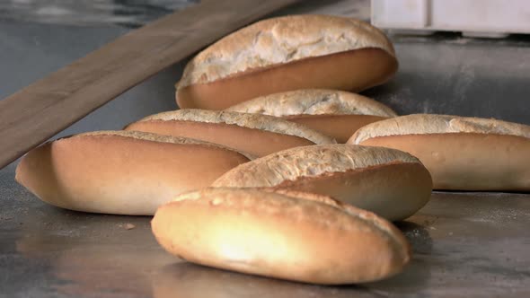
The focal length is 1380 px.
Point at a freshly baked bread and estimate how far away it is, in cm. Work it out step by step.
Pixel: (280, 235)
Opposite edges: (153, 219), (408, 251)
Apparent size = √((408 - 153)² + (251 - 219)²) = 257 px
True size ≈ 24.0 cm
Depth = focal length × true size / apparent size = 1380 × 24.0 / 257 = 128.9 cm
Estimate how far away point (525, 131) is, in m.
1.626
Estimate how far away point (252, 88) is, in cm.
191.1
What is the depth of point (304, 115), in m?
1.740
